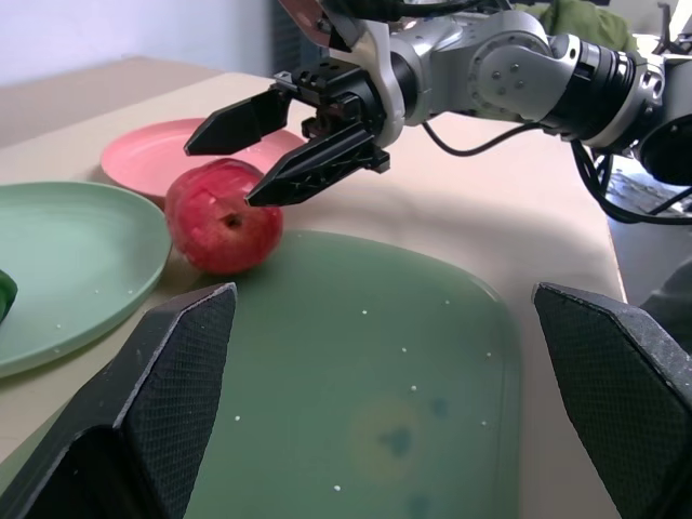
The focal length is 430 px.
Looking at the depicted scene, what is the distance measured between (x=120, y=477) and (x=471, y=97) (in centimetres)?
29.2

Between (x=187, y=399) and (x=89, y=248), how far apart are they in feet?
0.91

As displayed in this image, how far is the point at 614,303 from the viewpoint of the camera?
79mm

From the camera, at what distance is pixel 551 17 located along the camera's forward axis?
1.09 meters

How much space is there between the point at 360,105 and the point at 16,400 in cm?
23.5

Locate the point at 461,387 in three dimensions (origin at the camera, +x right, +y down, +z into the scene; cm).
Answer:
(6.2, 6.8, 23.0)

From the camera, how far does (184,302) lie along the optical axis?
0.08m

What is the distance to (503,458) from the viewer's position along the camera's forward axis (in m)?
0.20

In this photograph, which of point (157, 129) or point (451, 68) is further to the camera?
point (157, 129)

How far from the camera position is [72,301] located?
0.845 ft

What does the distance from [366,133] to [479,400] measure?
0.15m

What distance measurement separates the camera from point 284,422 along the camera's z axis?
20.4 centimetres

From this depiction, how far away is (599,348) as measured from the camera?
76 millimetres

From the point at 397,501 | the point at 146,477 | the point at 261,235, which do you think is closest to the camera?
the point at 146,477

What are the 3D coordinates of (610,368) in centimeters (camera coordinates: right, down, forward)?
(4.6, 1.9, 7.3)

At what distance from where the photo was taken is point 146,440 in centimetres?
6.1

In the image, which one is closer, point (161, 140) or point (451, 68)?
point (451, 68)

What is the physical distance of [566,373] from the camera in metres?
0.09

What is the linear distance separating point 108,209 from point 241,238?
146mm

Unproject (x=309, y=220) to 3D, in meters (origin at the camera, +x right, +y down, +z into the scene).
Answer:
(-0.031, -0.035, 0.362)

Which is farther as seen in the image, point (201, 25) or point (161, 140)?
point (201, 25)

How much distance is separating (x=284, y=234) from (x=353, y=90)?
0.429ft

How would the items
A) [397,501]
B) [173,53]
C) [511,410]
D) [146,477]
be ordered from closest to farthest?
1. [146,477]
2. [397,501]
3. [511,410]
4. [173,53]
